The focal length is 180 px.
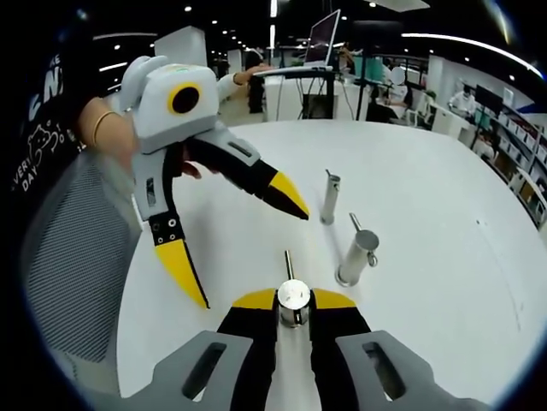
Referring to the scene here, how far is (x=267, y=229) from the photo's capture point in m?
0.216

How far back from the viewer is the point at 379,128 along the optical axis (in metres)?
0.488

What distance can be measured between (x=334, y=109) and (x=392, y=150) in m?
1.767

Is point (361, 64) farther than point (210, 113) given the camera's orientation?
Yes

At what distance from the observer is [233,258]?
0.618 ft

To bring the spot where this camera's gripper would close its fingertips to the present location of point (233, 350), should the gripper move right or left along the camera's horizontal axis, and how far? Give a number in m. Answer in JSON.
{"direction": "left", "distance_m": 0.022}

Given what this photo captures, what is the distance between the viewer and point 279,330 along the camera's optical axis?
133 millimetres

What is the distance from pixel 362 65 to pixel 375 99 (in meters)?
0.674

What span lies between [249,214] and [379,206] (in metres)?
0.184

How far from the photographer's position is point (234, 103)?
433.0cm

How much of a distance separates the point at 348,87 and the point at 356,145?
174.8cm

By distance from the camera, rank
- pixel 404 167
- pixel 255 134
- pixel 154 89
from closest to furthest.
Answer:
pixel 154 89 → pixel 404 167 → pixel 255 134

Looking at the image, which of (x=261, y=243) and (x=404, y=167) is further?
(x=404, y=167)

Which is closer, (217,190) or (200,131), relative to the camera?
(200,131)

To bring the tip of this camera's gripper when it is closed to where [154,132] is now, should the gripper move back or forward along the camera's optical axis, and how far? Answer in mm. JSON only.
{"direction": "back", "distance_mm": 27}

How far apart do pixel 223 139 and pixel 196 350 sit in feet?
0.531

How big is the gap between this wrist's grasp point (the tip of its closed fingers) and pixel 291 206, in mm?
72

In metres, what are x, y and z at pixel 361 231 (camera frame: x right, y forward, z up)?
(0.057, 0.128, -0.017)

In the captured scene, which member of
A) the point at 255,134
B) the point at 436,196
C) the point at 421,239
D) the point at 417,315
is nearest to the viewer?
the point at 417,315

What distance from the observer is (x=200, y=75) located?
9.2 cm

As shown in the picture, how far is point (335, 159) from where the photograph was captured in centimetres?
33.2

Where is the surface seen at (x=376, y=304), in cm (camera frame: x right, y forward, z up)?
(8.9, 14.2, -9.3)

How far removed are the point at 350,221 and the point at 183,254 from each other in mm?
192

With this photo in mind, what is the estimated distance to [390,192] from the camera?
26.1 centimetres

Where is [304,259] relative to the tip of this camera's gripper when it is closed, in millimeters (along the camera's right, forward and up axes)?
(17, 60, 8)

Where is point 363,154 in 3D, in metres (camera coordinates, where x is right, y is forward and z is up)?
(0.169, 0.351, 0.117)

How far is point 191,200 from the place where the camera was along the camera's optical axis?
260mm
